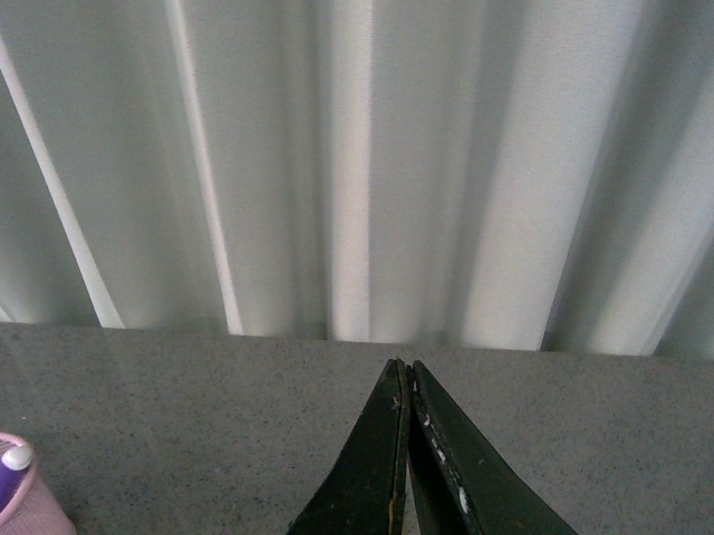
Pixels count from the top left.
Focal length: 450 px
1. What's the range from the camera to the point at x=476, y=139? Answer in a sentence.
The range from the camera to the point at x=476, y=139 is 16.7 inches.
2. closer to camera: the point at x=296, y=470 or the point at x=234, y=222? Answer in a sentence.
The point at x=296, y=470 and the point at x=234, y=222 differ in depth, and the closer of them is the point at x=296, y=470.
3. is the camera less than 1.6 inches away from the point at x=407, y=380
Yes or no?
No
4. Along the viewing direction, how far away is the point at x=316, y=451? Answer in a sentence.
The camera sees the point at x=316, y=451 at a depth of 16.2 inches.
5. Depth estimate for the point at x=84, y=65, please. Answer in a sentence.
The distance from the camera to the point at x=84, y=65 is 15.5 inches.
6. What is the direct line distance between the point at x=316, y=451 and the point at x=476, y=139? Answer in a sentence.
Going straight from the point at x=316, y=451 to the point at x=476, y=139 covers 13.0 inches.
